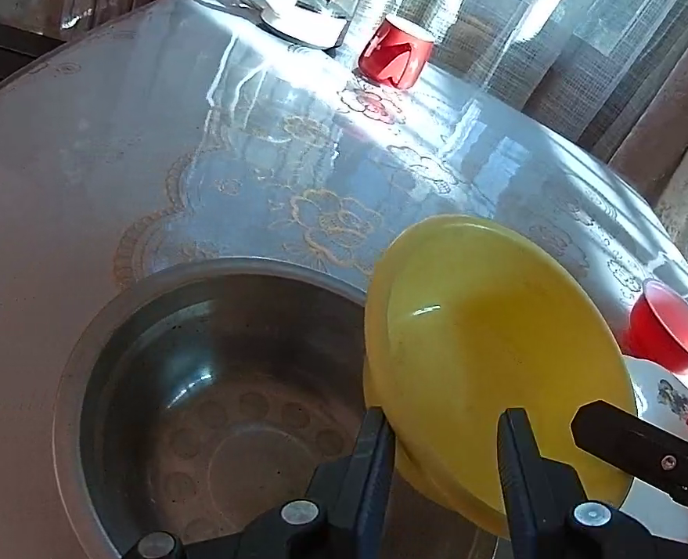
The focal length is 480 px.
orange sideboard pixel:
orange sideboard not visible
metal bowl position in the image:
(214, 414)
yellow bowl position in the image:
(495, 358)
